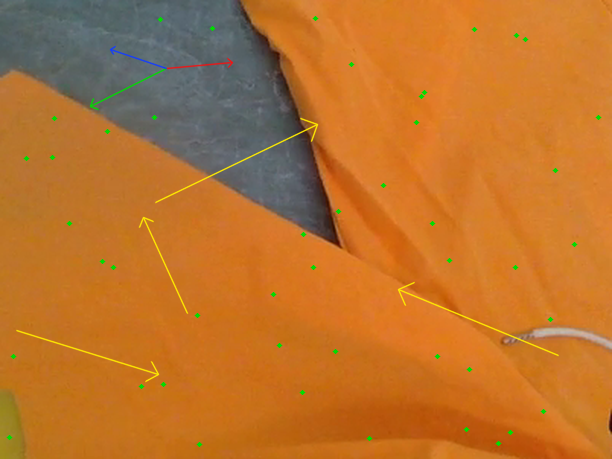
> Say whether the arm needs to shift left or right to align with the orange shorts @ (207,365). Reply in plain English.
Left, that's it.
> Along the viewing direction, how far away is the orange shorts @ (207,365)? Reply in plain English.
About 26.6 cm from the camera.
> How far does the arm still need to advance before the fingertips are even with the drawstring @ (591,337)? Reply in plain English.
I'd say 20.3 cm.
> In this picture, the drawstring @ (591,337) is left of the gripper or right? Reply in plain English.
right
